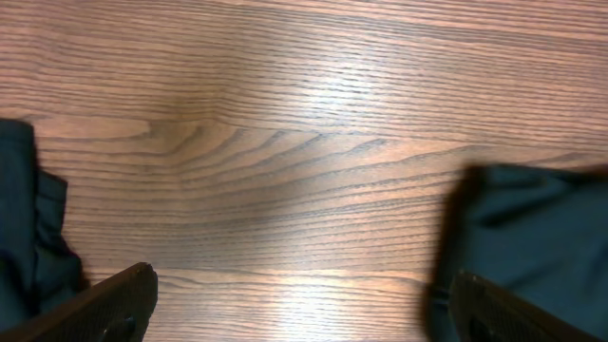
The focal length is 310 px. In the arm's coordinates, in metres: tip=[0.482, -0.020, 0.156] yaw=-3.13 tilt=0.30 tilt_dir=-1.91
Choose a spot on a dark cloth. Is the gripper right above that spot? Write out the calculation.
Dark cloth: pixel (526, 237)
Spot straight below the gripper: (283, 178)
Error right in the picture ≈ 0.215 m
Error up in the picture ≈ -0.053 m
Picture right, in the arm's axes = (cos(yaw), sin(yaw)) = (cos(-3.13), sin(-3.13)) = (-1.000, -0.012)
Picture up, in the arm's axes = (-sin(yaw), cos(yaw)) = (0.012, -1.000)
Move = error right × picture right + error up × picture up = 0.215 × (-1.000, -0.012) + (-0.053) × (0.012, -1.000) = (-0.216, 0.050) m
Target = tip + move = (0.482, -0.020) + (-0.216, 0.050) = (0.266, 0.030) m
Length of the move = √((-0.216)² + 0.050²) = 0.222 m
Lined up (within 0.02 m)? 0.222 ≥ 0.02, so no
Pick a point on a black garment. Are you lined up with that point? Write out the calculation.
Black garment: pixel (39, 262)
Spot straight below the gripper: (283, 178)
Error right in the picture ≈ -0.188 m
Error up in the picture ≈ -0.062 m
Picture right, in the arm's axes = (cos(yaw), sin(yaw)) = (cos(-3.13), sin(-3.13)) = (-1.000, -0.012)
Picture up, in the arm's axes = (-sin(yaw), cos(yaw)) = (0.012, -1.000)
Move = error right × picture right + error up × picture up = -0.188 × (-1.000, -0.012) + (-0.062) × (0.012, -1.000) = (0.187, 0.064) m
Target = tip + move = (0.482, -0.020) + (0.187, 0.064) = (0.669, 0.044) m
Length of the move = √(0.187² + 0.064²) = 0.198 m
Lined up (within 0.02 m)? 0.198 ≥ 0.02, so no
